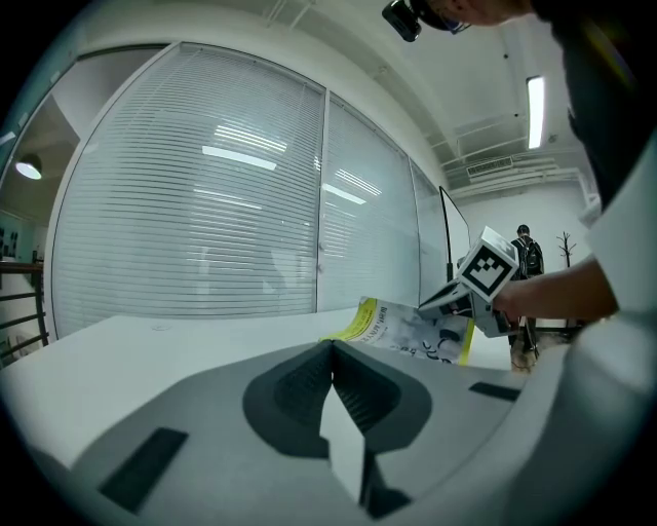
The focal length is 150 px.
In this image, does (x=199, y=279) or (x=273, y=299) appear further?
(x=273, y=299)

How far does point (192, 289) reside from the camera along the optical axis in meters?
0.390

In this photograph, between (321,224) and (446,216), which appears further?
(446,216)

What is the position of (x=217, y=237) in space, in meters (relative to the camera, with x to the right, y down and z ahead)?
(-0.370, -0.084, 0.446)

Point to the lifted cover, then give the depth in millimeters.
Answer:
(411, 331), 265 millimeters

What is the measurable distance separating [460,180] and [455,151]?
745mm

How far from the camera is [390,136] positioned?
1.160 meters

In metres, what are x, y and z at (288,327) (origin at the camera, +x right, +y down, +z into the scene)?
(-0.123, 0.199, 0.451)

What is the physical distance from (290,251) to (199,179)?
0.429m

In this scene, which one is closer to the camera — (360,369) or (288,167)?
(360,369)

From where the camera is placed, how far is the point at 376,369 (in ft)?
0.210

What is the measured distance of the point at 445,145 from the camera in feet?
6.454

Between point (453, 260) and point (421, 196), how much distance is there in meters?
0.933

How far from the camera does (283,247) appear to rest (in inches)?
22.98

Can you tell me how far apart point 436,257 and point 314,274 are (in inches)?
64.07

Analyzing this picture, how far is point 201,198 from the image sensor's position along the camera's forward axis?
0.413 metres

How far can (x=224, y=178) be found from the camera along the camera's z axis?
1.497ft

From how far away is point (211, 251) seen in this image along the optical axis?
1.426ft
